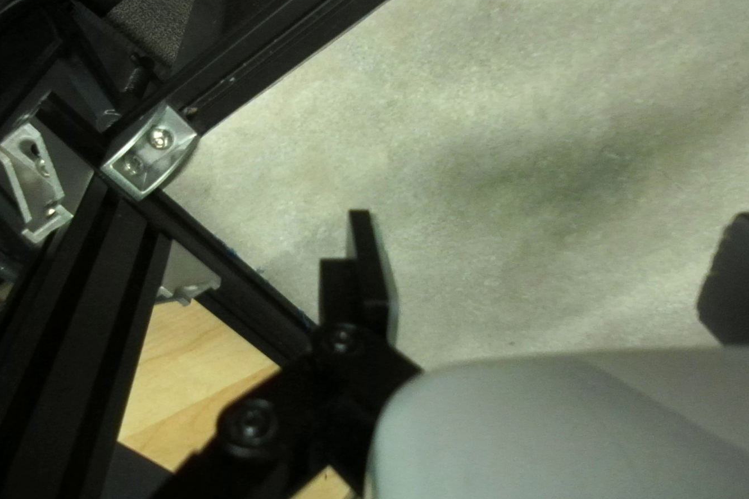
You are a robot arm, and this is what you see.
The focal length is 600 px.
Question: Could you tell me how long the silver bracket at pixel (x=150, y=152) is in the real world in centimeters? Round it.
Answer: 3

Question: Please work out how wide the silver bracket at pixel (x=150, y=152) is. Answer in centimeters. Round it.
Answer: 2

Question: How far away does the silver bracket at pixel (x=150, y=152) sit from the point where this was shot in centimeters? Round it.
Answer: 23

